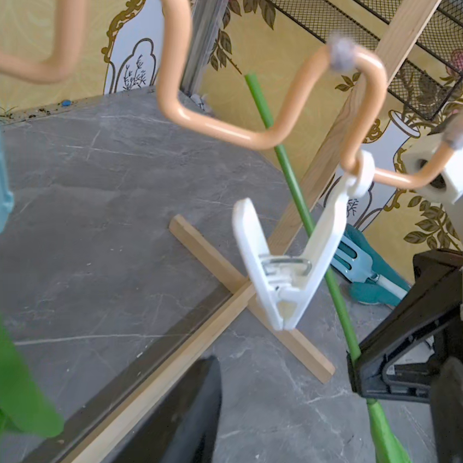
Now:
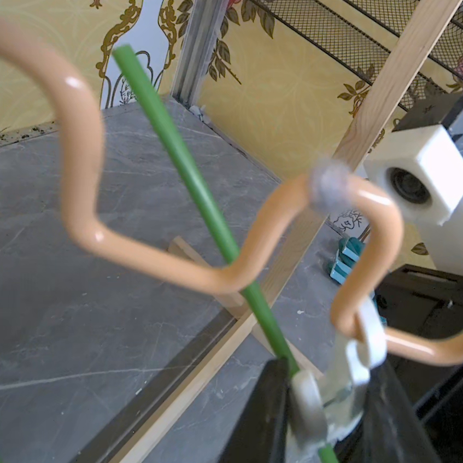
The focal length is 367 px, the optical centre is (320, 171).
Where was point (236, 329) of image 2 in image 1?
[233, 301]
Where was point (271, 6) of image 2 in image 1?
out of view
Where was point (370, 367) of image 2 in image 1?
moved
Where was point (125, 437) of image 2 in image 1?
[127, 394]
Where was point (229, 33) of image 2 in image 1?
[231, 23]
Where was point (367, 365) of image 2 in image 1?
moved
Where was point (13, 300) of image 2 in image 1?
[22, 266]
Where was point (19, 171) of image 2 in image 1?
[27, 148]
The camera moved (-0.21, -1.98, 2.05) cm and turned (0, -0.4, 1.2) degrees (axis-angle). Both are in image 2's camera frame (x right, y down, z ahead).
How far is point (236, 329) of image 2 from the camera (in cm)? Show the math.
Match in image 1: (233, 301)
Lens distortion: small, but non-square pixels can throw off triangulation
Estimated depth ≈ 38.9 cm
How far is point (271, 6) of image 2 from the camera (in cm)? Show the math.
Match in image 1: out of view, so can't triangulate
Estimated depth ≈ 64.7 cm
